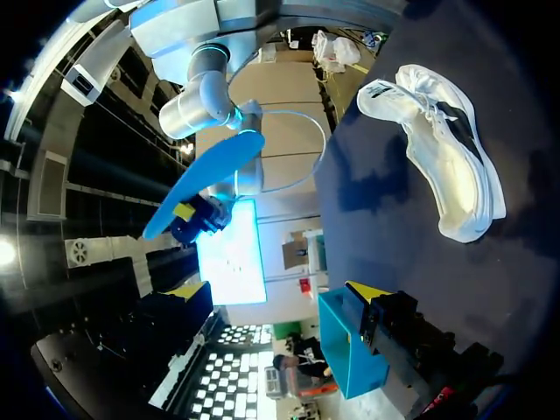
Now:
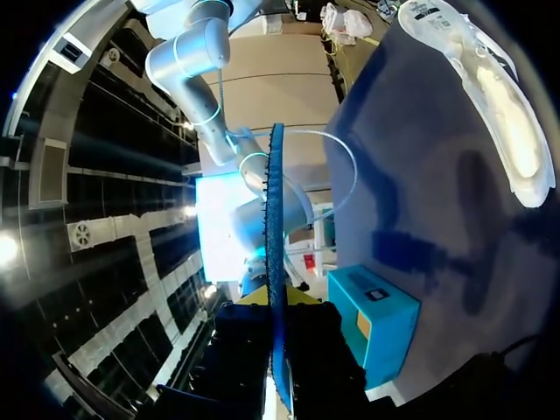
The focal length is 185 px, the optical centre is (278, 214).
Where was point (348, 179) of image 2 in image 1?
[335, 211]
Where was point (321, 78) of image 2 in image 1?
[313, 106]
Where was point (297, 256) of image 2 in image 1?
[293, 281]
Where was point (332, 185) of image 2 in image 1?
[321, 212]
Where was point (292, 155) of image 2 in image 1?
[287, 185]
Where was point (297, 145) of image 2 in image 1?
[291, 176]
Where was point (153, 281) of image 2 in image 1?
hidden
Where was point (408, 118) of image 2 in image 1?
[380, 162]
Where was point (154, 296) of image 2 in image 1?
hidden
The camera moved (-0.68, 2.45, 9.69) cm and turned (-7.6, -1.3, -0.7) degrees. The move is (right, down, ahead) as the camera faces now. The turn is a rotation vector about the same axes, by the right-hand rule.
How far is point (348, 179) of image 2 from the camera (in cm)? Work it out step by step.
Match in image 1: (335, 211)
Lens distortion: small
With the camera's turn undone = (335, 211) rotated by (7.6, 1.3, 0.7) degrees = (340, 187)
Parallax in x = 340 - 348 = -8 px, too small to triangulate
Depth by eye ≈ 70.4 cm
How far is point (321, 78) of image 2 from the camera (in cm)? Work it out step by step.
Match in image 1: (313, 106)
Lens distortion: too large to triangulate
Depth by eye ≈ 194.7 cm
